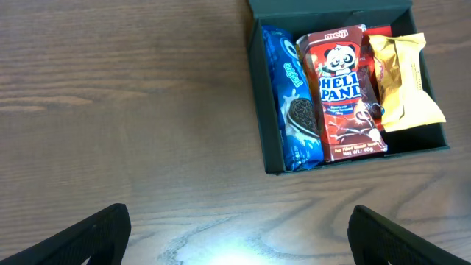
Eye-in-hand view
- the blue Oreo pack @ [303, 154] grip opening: 3.8 centimeters
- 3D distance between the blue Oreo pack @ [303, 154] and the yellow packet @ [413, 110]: 14.0 centimeters
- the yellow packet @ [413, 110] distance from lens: 26.3 centimeters
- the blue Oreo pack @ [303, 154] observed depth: 23.9 centimeters
